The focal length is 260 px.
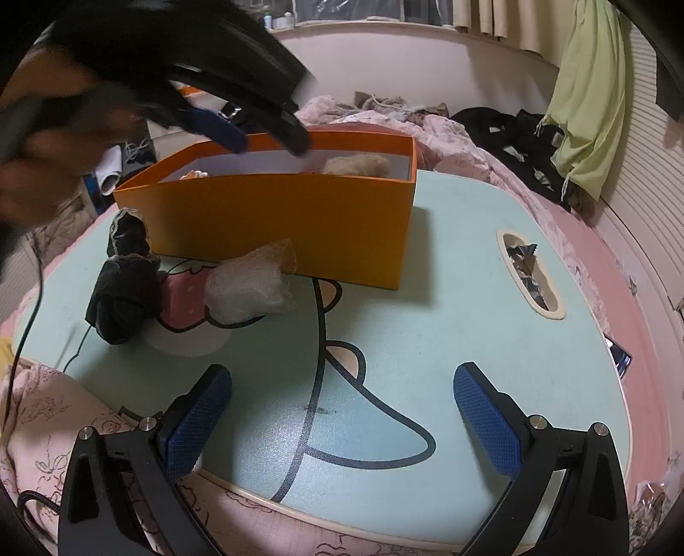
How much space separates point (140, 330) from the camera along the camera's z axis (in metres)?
0.13

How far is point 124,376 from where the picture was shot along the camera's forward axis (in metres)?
0.11

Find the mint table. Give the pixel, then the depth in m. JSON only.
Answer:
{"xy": [428, 342], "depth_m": 0.129}

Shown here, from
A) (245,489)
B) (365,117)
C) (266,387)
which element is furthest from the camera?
(365,117)

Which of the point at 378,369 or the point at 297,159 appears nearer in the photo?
the point at 378,369

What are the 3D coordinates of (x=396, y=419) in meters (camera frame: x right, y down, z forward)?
(0.023, 0.055, 0.101)

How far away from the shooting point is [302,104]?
113.1 cm

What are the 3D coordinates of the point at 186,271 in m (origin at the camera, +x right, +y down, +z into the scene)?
(-0.117, -0.014, 0.172)

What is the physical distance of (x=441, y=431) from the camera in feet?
0.31

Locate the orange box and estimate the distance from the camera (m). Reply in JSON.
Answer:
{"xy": [278, 223], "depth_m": 0.138}

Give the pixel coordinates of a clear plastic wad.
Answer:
(248,287)

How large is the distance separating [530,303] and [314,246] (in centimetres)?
14.6

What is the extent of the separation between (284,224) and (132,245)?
0.11m

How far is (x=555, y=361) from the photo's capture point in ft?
0.37

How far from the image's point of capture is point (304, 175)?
0.375ft

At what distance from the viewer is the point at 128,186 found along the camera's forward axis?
16.3 cm

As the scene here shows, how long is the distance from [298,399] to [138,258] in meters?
0.14

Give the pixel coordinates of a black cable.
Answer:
(29,325)

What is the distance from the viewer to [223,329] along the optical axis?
135 mm

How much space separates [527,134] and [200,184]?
120.9cm

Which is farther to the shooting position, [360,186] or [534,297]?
[534,297]
